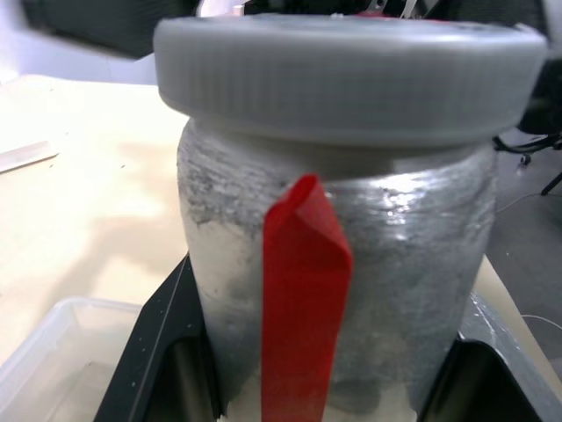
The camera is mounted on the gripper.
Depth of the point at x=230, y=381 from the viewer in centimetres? approximately 6.4 cm
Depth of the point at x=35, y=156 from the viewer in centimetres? approximately 38.5 cm
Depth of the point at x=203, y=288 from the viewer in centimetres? approximately 6.0 cm
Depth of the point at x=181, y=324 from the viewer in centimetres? approximately 6.1 cm
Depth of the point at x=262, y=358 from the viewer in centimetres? approximately 5.7 cm
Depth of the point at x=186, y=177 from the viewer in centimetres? approximately 6.0 cm
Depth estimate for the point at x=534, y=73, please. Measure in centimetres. approximately 5.3 cm
